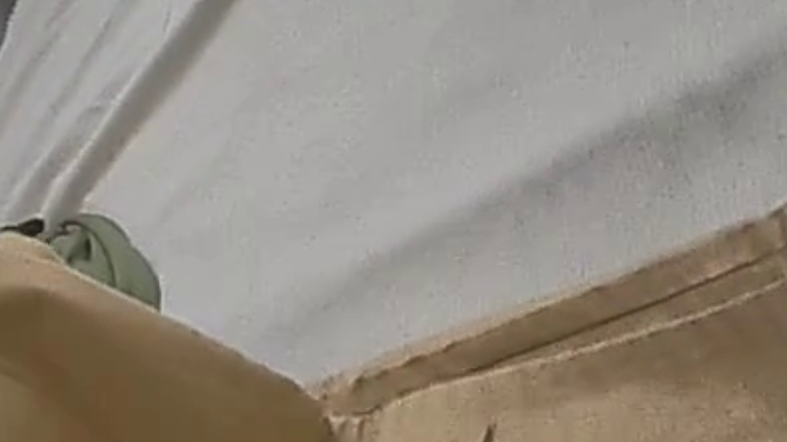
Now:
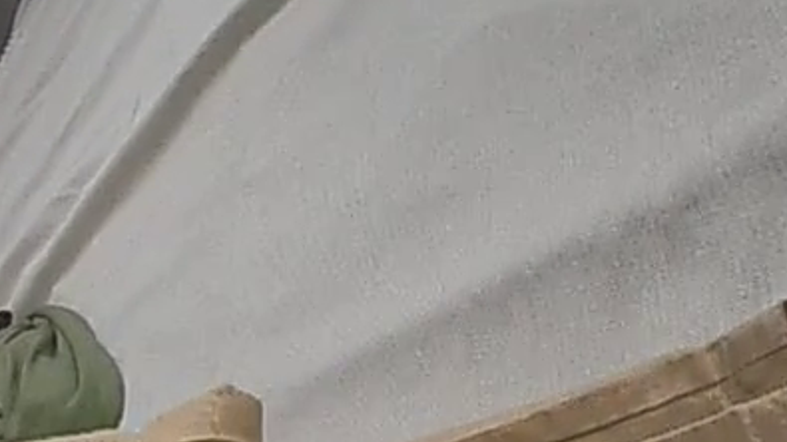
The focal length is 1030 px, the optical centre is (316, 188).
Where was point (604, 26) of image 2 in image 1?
out of view
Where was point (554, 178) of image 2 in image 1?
[605, 61]
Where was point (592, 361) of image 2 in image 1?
[648, 237]
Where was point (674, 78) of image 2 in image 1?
out of view
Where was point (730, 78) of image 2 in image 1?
out of view
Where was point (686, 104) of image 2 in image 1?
out of view
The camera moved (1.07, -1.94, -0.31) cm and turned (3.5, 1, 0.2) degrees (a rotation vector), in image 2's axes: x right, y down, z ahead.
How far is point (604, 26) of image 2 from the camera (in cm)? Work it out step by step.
In image 1: out of view, so can't triangulate
Depth by eye ≈ 38.2 cm
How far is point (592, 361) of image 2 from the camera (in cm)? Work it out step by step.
In image 1: (648, 237)
Lens distortion: too large to triangulate
Depth by eye ≈ 30.4 cm
